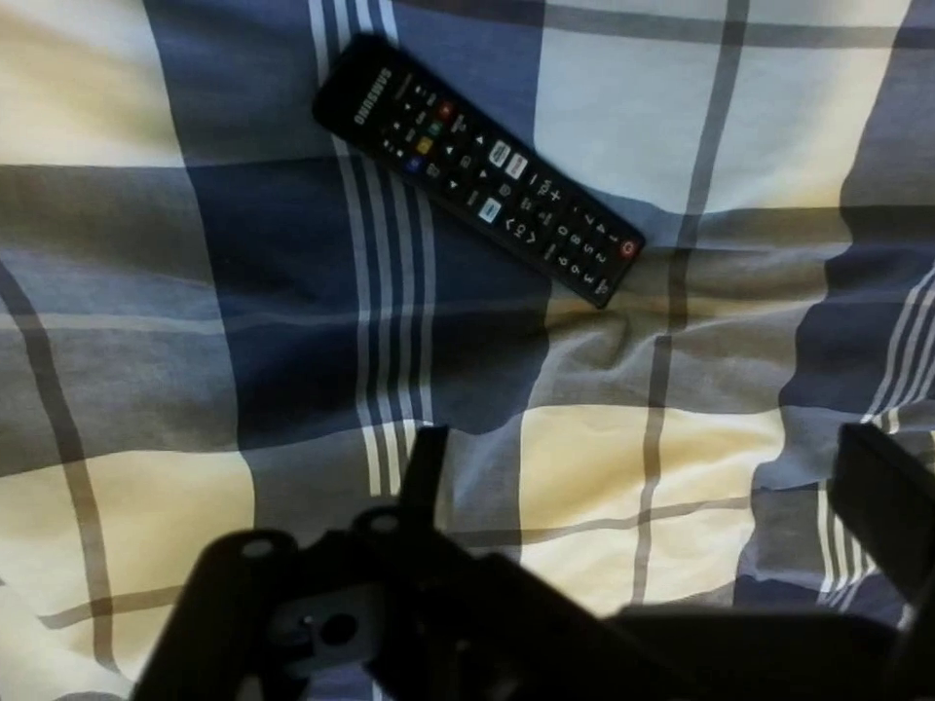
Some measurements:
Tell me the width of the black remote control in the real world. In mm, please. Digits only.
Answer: 42
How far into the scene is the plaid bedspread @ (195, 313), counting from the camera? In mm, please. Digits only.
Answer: 315
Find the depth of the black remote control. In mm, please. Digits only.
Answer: 292
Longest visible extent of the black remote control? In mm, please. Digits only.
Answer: 157
